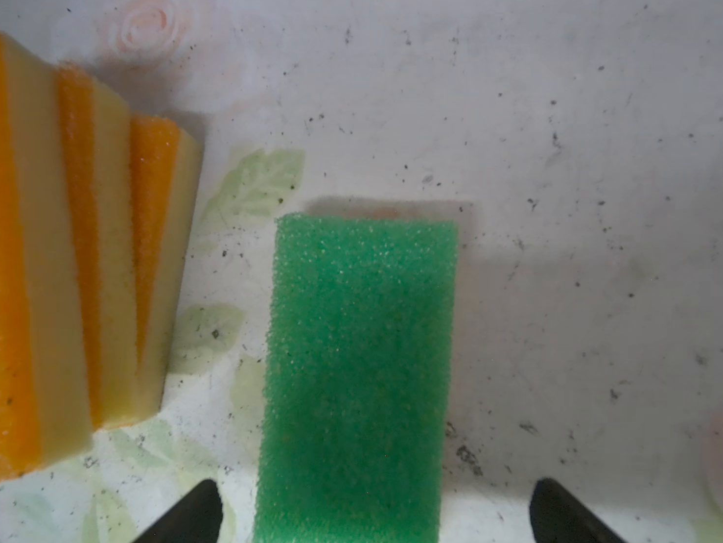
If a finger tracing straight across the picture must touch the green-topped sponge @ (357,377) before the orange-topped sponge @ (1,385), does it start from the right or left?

right

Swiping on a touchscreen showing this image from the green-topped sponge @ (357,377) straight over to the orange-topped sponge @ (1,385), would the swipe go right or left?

left

